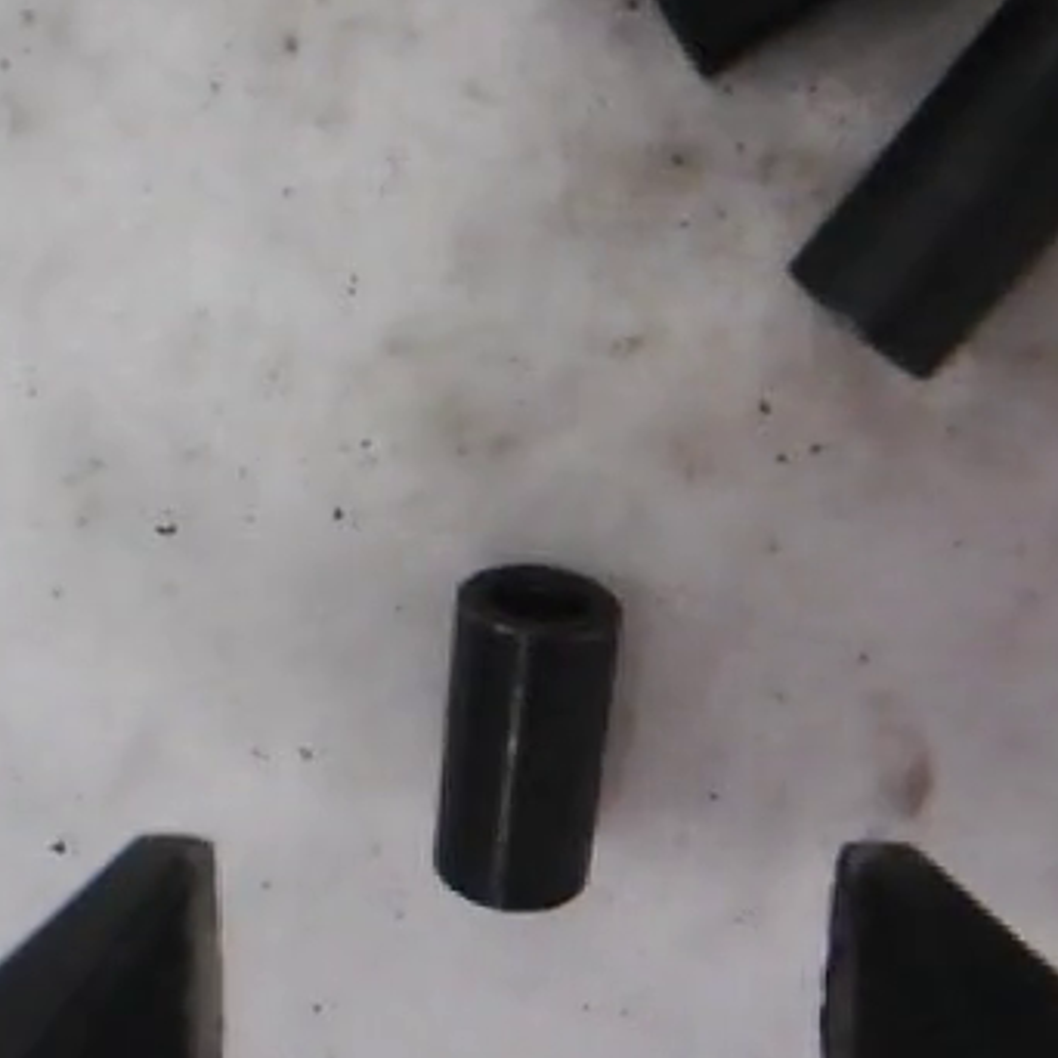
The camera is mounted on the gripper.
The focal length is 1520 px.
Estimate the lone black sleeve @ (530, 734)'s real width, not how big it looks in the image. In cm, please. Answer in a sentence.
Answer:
Edge to edge, the lone black sleeve @ (530, 734) spans 1.7 centimetres.
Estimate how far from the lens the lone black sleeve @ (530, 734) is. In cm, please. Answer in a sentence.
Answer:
Relative to the camera, the lone black sleeve @ (530, 734) sits at a depth of 15.8 centimetres.
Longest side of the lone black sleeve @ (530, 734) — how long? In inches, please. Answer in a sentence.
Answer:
At its longest, the lone black sleeve @ (530, 734) measures roughly 1.5 inches.
